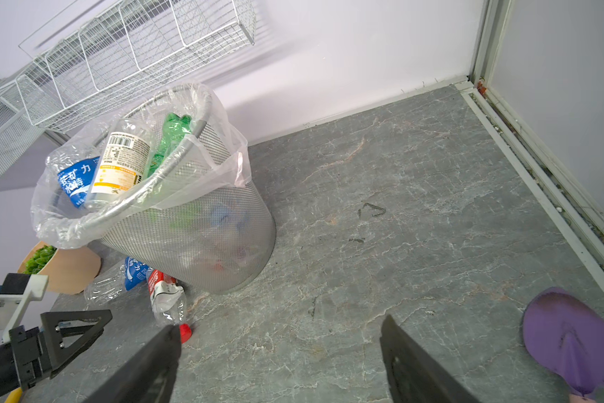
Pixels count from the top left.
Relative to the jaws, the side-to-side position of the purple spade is 30.7 cm to the right.
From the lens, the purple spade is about 26.3 cm away.
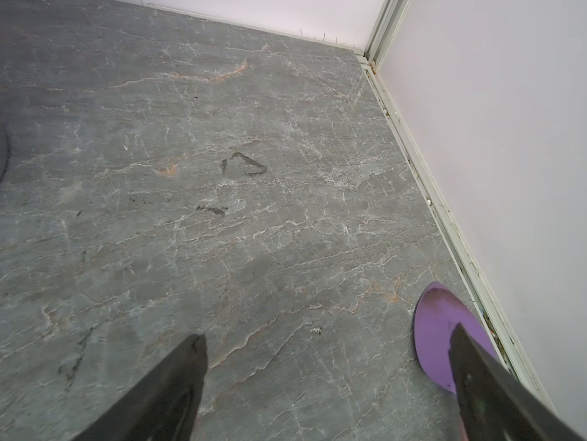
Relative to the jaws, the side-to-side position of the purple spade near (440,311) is 11.2 cm to the right.
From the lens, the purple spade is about 27.9 cm away.
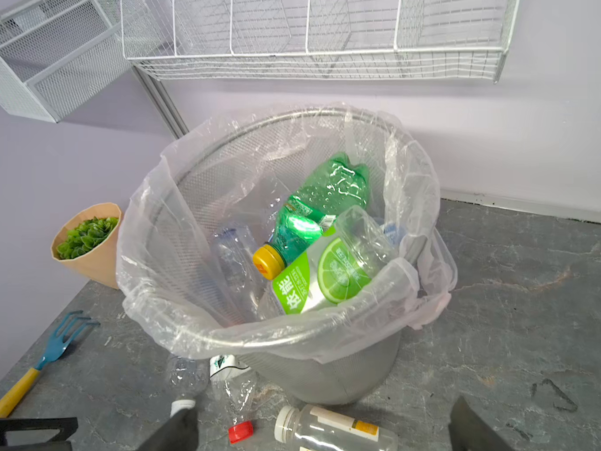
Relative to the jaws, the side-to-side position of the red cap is 10.8 cm to the left.
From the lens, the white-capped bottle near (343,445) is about 34.6 cm away.
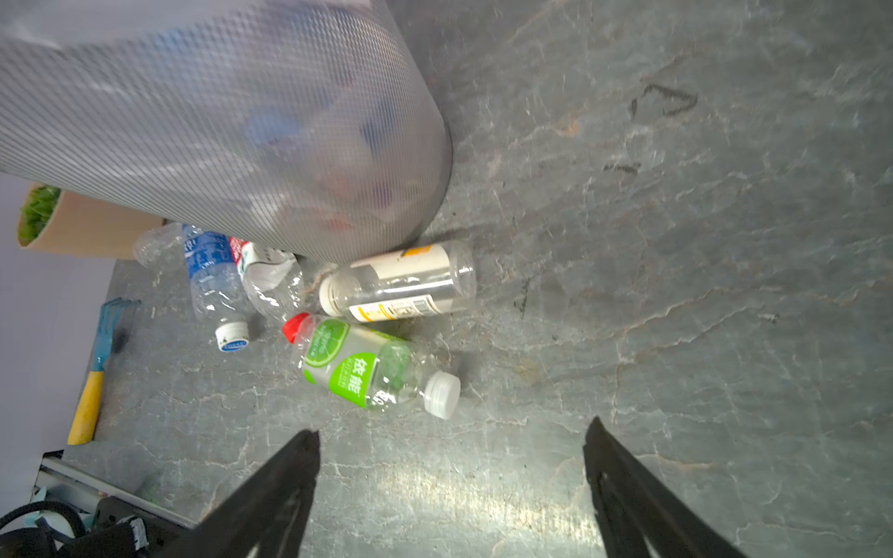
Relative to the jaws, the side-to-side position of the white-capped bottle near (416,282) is 2.6 cm to the left.
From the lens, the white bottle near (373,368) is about 25.8 cm away.
